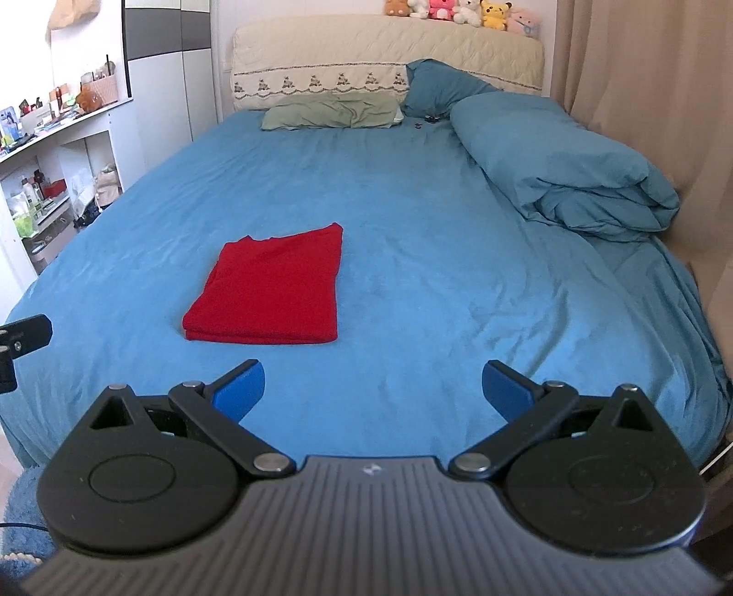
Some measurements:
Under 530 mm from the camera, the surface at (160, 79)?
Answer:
no
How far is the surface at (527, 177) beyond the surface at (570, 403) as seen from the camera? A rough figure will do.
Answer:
around 615 mm
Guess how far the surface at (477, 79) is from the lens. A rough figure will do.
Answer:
around 1422 mm
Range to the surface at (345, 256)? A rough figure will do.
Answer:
around 622 mm
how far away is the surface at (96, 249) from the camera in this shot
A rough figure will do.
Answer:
around 605 mm
